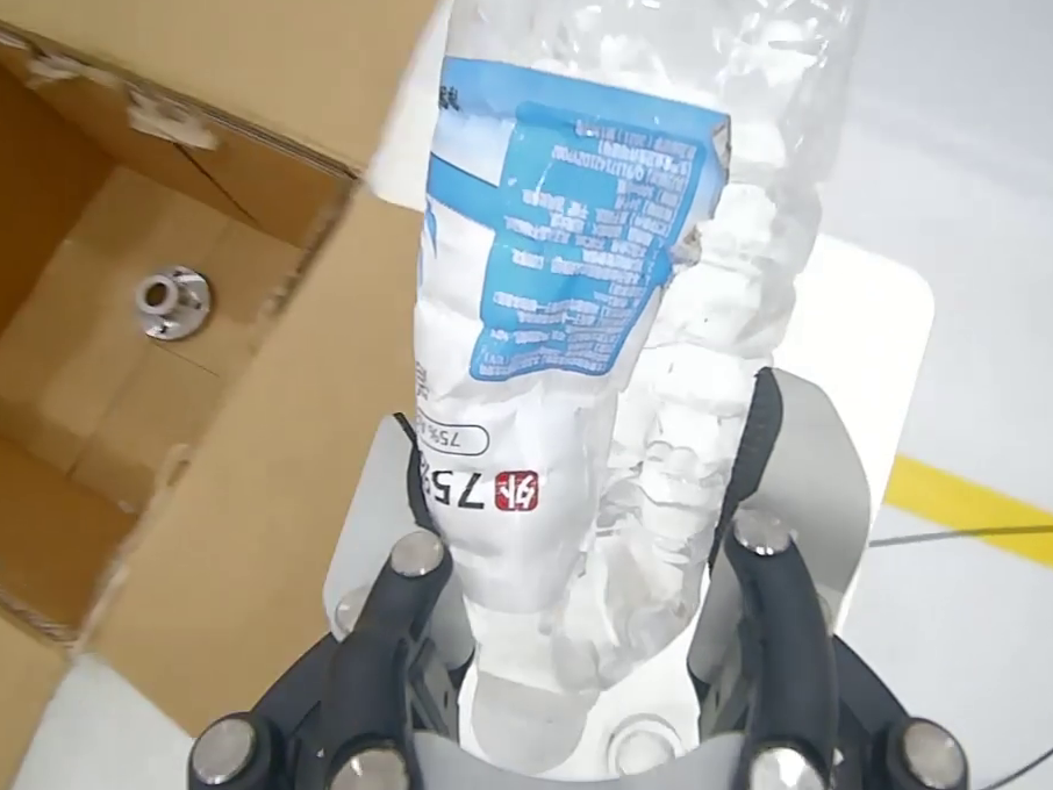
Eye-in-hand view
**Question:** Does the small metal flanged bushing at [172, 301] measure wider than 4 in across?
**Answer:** no

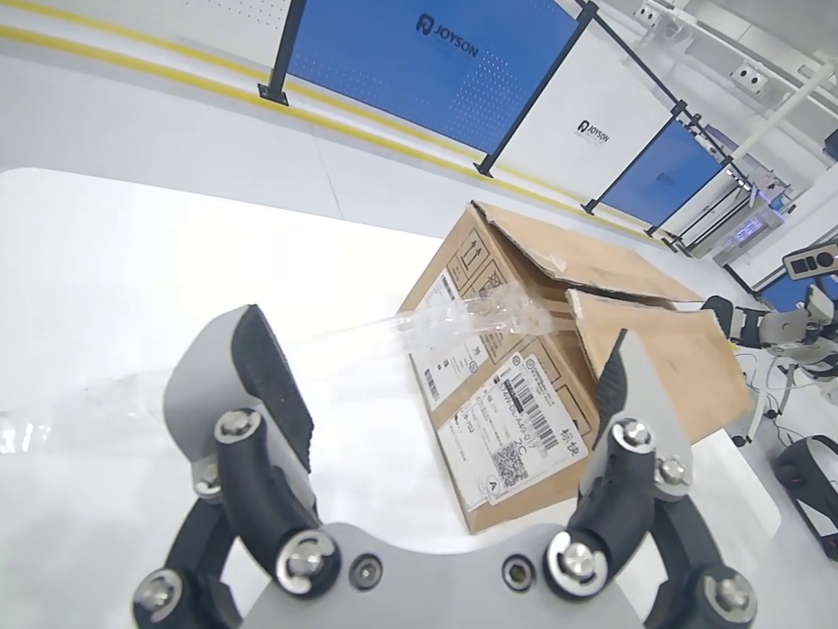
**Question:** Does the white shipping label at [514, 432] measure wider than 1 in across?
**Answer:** yes

